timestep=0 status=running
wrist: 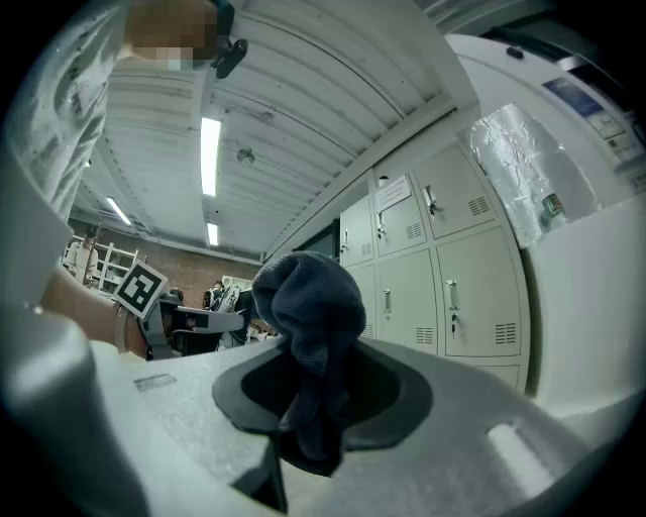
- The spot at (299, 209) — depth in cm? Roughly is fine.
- roughly 285 centimeters
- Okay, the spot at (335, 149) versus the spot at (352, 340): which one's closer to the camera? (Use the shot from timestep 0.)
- the spot at (352, 340)
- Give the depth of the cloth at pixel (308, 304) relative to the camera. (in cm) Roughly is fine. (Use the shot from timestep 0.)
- roughly 7 centimeters
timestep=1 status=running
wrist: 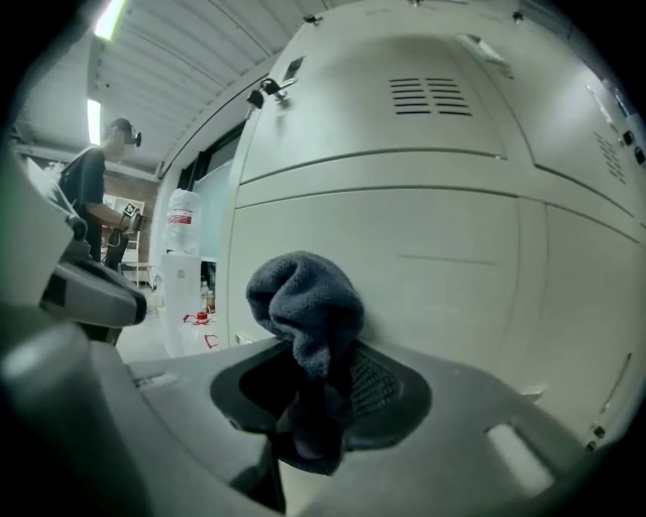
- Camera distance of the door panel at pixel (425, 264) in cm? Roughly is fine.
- roughly 8 centimeters
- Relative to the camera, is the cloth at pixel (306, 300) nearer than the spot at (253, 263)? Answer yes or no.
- yes
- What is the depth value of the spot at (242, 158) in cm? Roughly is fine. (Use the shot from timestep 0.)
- roughly 132 centimeters
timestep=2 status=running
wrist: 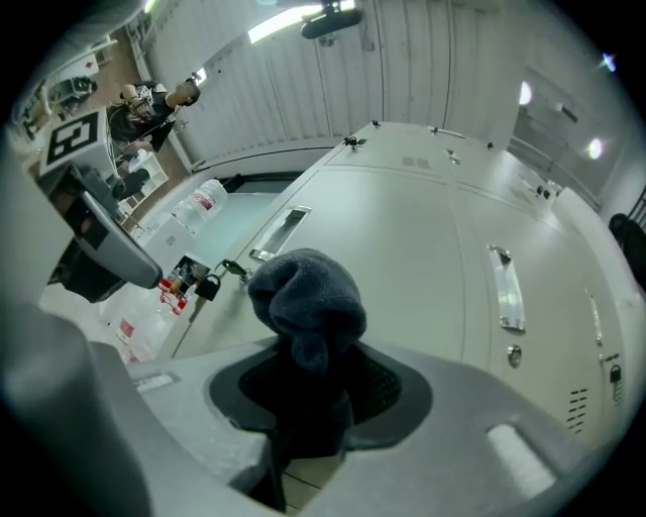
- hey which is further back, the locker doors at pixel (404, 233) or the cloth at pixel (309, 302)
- the locker doors
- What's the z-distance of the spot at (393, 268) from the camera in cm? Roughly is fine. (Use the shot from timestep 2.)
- roughly 15 centimeters
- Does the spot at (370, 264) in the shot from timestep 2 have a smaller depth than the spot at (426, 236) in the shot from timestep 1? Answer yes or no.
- no
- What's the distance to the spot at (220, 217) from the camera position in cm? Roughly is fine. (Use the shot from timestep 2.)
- roughly 188 centimeters
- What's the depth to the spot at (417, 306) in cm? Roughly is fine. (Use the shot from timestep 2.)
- roughly 12 centimeters
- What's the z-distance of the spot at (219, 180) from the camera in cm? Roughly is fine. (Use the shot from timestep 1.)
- roughly 163 centimeters
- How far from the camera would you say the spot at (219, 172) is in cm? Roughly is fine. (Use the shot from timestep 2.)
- roughly 282 centimeters
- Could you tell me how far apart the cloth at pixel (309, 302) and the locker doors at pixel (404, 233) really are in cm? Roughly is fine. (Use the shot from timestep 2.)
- roughly 15 centimeters
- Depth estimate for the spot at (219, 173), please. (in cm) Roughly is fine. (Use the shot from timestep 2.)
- roughly 284 centimeters
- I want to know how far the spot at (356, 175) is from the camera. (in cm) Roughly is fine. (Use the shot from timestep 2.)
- roughly 28 centimeters
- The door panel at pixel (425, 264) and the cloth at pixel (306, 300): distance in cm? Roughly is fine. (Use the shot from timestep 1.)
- roughly 7 centimeters
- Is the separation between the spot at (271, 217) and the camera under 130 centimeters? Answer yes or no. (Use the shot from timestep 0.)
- no
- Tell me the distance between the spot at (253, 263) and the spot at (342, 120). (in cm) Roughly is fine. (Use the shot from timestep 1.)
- roughly 16 centimeters
